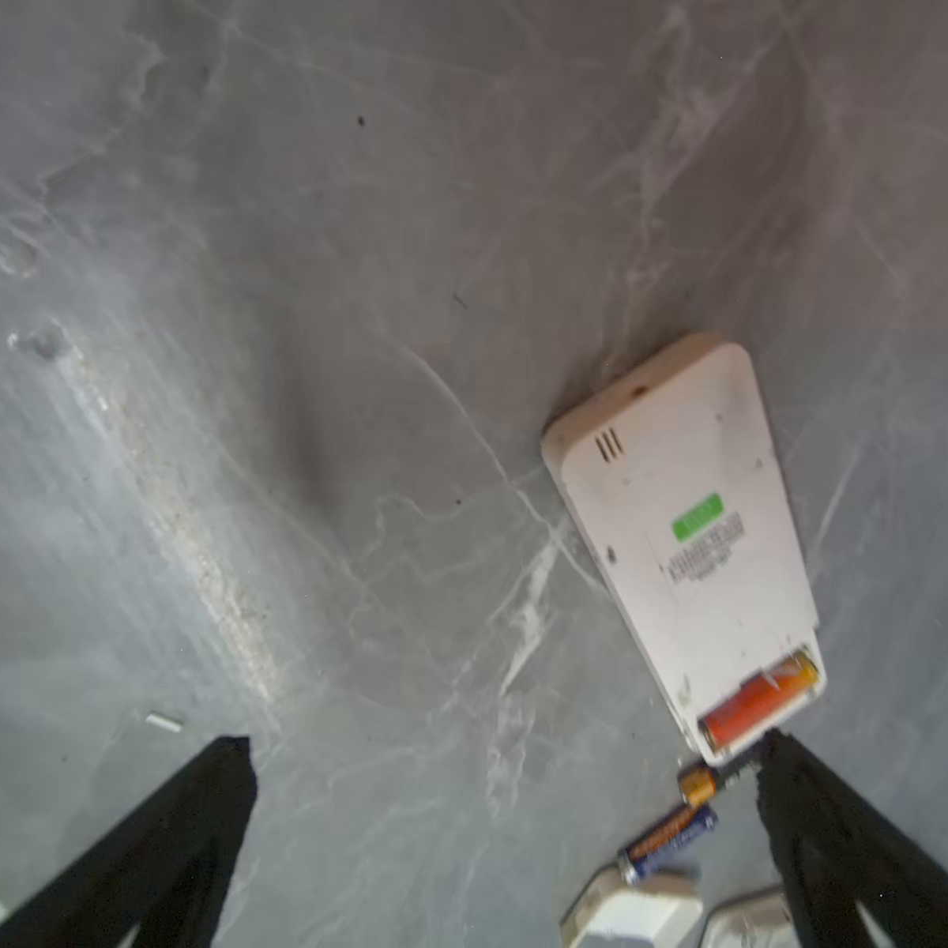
Query: Would the bright green sticker at [708, 508] have to move leftward in the picture to reach its centre?
Result: yes
Query: Which vertical edge of the picture, right or left, is furthest from the bright green sticker at [708, 508]?
Result: left
Query: If the gripper ignored the item closer to the image's bottom edge, which of the bright green sticker at [708, 508] or the orange-red battery at [781, 682] would it pick?
Result: the bright green sticker
